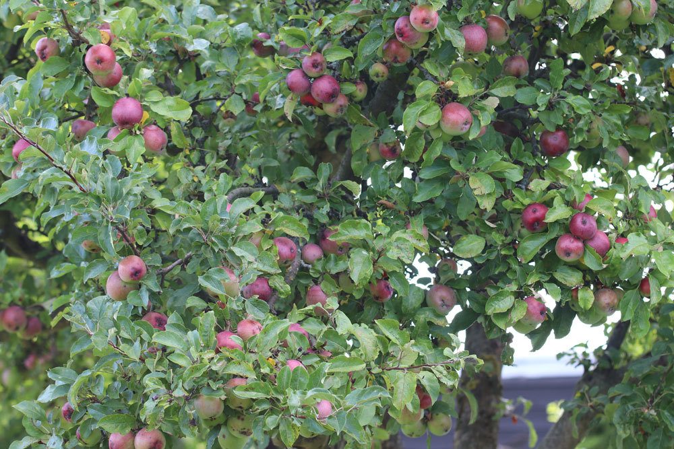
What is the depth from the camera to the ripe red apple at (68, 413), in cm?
511.2
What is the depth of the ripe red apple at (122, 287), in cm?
511.8
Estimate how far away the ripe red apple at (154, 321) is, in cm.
514.1
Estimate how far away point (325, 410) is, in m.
4.830
